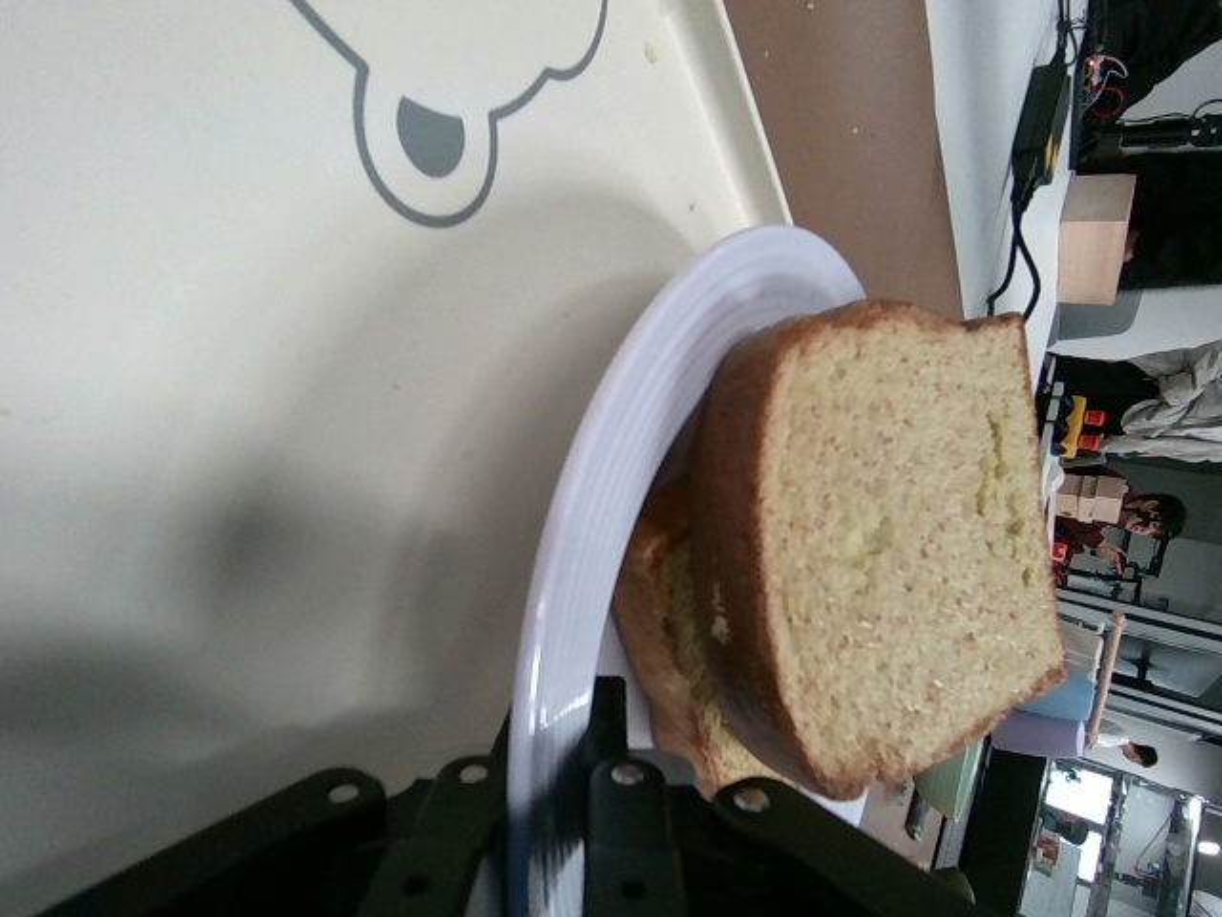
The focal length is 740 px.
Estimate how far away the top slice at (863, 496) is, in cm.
16.9
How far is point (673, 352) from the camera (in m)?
0.140
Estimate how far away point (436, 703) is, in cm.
16.8
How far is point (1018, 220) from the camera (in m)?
0.780
